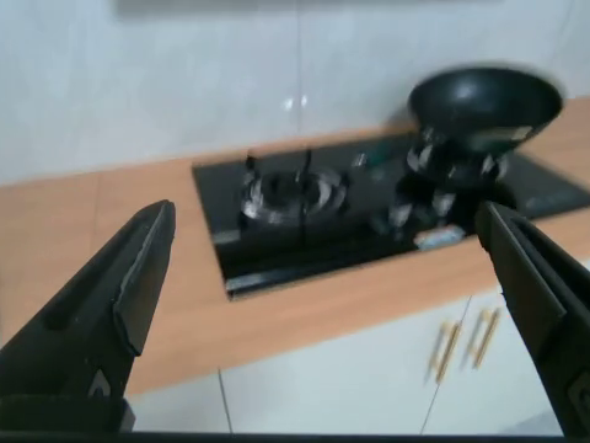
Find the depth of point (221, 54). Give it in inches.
Its depth is about 34.0 in.

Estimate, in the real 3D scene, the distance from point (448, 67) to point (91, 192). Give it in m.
About 0.944 m, straight-line.

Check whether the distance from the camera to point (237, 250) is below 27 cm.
No

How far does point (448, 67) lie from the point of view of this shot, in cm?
108.7 cm, roughly.

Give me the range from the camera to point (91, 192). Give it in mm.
Estimated at 804 mm.

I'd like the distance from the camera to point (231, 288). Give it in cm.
About 60.3 cm.

